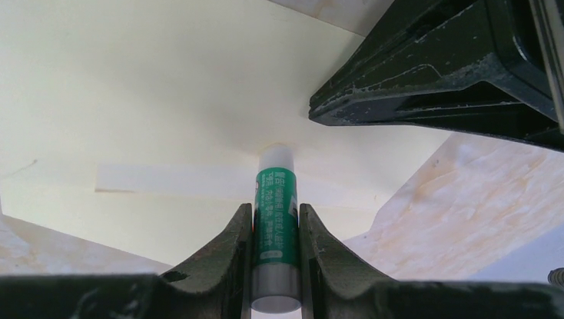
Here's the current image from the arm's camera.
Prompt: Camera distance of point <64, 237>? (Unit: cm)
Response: 18.6 cm

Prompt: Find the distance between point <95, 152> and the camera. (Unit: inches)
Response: 5.9 in

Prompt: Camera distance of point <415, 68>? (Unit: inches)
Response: 3.9 in

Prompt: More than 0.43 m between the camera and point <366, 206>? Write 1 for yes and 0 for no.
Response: 0

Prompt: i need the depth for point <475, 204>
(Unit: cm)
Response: 27.5 cm

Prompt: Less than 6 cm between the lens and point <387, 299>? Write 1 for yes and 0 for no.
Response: 1

